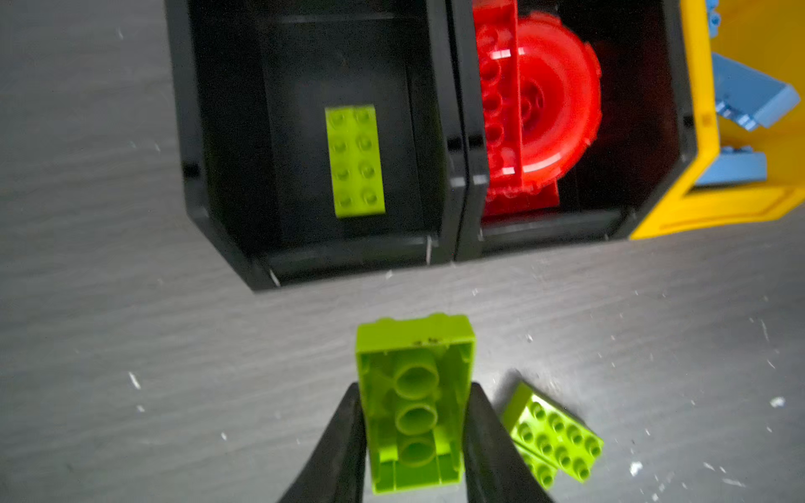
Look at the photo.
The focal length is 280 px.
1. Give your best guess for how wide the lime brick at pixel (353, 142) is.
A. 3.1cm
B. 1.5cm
A. 3.1cm
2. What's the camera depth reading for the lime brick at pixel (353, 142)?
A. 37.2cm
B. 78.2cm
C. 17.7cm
C. 17.7cm
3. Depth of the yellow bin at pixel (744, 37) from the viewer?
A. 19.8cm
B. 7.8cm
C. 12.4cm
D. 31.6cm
A. 19.8cm
